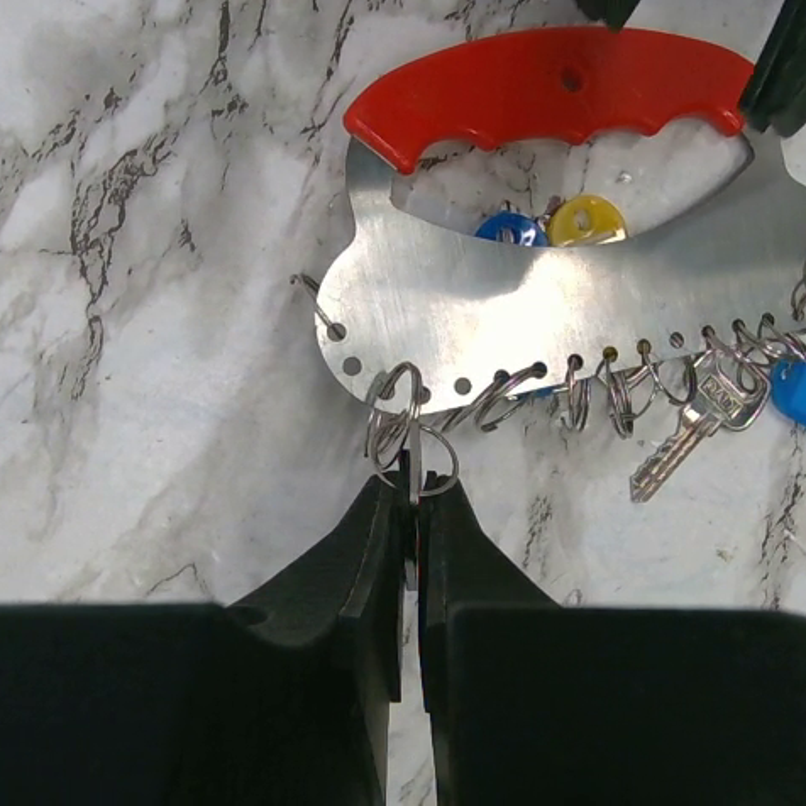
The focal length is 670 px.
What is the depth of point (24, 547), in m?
0.164
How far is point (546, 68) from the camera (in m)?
0.167
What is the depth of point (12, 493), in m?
0.162
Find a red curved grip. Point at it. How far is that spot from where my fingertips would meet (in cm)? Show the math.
Where the fingertips would meet: pixel (417, 492), depth ≈ 14.9 cm
Red curved grip: pixel (568, 85), depth ≈ 17.1 cm
Ahead = object depth - fingertip depth = 17.1 - 14.9 = 2.2 cm
Right of the fingertips ≈ 3.8 cm
Down from the fingertips ≈ -10.2 cm
Straight-line distance = √(ahead² + right² + down²) = √(2.2² + 3.8² + (-10.2)²) = 11.1 cm
